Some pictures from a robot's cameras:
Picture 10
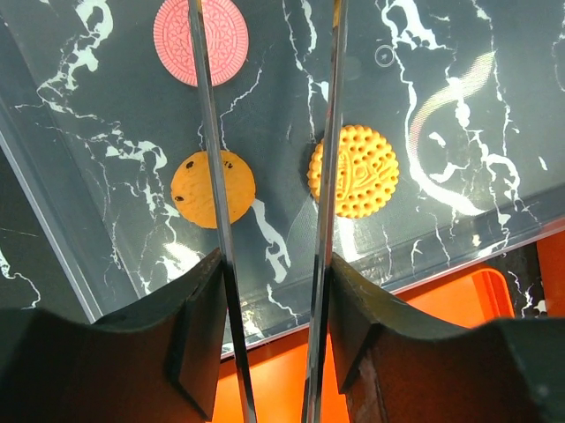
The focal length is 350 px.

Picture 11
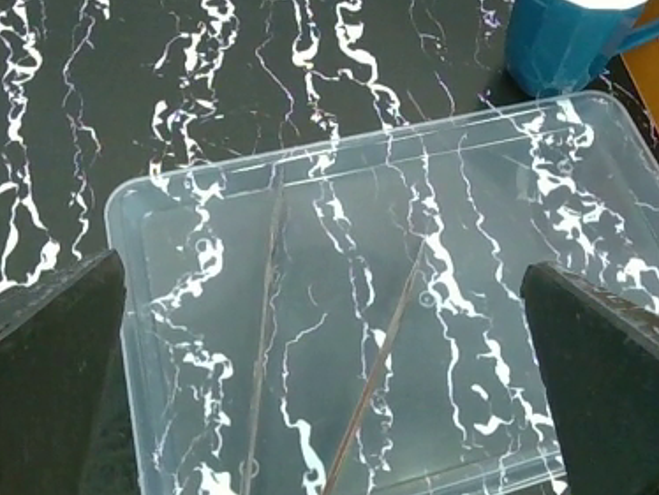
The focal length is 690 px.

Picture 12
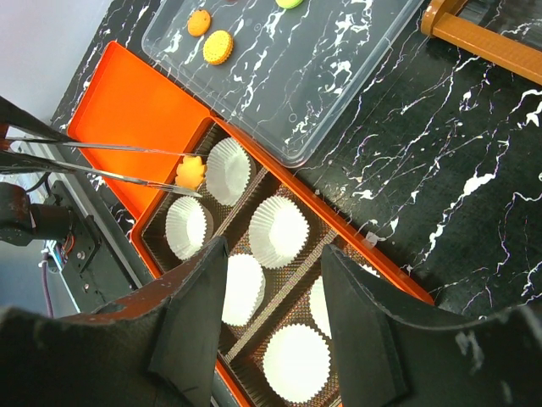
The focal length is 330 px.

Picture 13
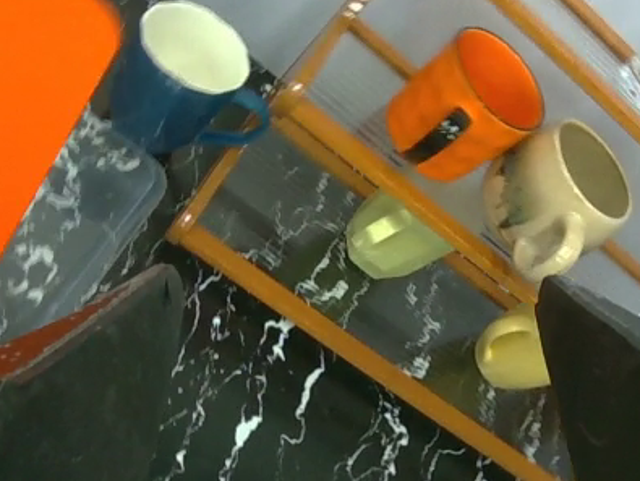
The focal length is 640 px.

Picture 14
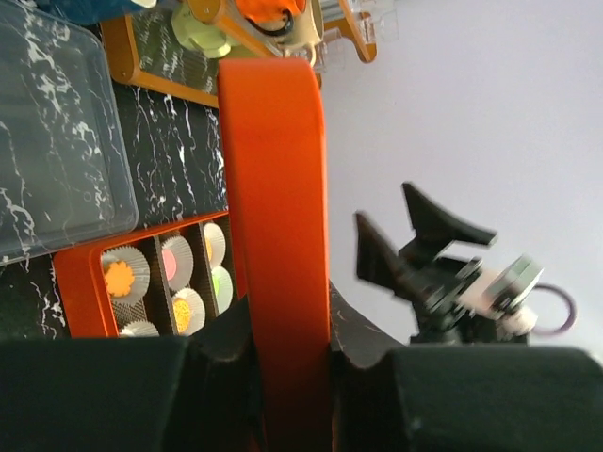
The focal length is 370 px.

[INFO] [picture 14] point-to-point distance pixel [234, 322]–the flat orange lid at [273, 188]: 0.038 m
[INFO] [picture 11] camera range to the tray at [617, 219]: 0.479 m
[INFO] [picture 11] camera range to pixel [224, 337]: 0.433 m
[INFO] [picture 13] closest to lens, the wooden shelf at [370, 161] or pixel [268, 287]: the wooden shelf at [370, 161]
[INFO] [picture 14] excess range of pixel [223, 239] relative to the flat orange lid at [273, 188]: 0.583 m
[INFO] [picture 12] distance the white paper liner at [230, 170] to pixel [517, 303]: 0.311 m
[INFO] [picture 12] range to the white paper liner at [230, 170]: 0.402 m
